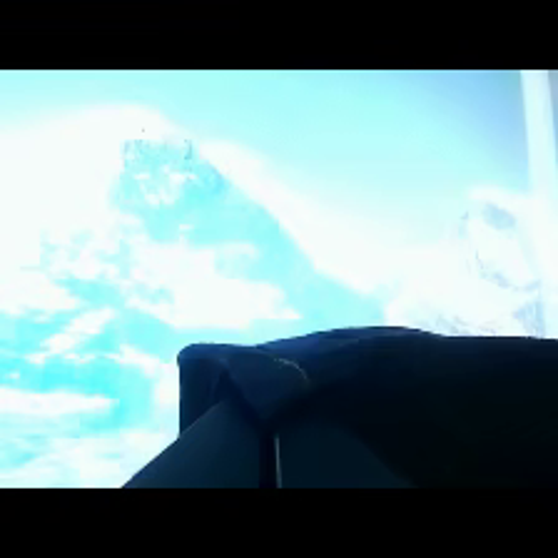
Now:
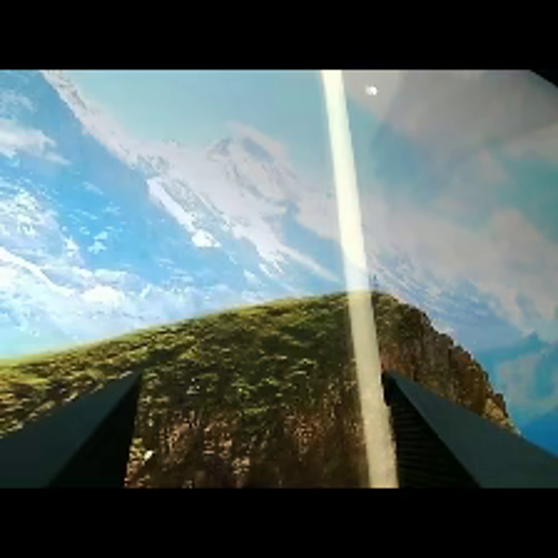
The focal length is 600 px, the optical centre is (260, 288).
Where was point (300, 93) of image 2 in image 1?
out of view
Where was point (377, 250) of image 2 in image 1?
out of view
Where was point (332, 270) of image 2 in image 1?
out of view
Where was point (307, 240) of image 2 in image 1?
out of view
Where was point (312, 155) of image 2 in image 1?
out of view
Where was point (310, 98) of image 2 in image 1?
out of view
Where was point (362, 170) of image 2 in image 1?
out of view
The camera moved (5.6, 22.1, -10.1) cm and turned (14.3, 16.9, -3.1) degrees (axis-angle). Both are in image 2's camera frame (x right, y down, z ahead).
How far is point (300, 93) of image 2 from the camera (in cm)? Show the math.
Same point in image 1: out of view, so can't triangulate
Depth ≈ 62.5 cm
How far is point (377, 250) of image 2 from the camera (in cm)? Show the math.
Same point in image 1: out of view, so can't triangulate
Depth ≈ 59.0 cm
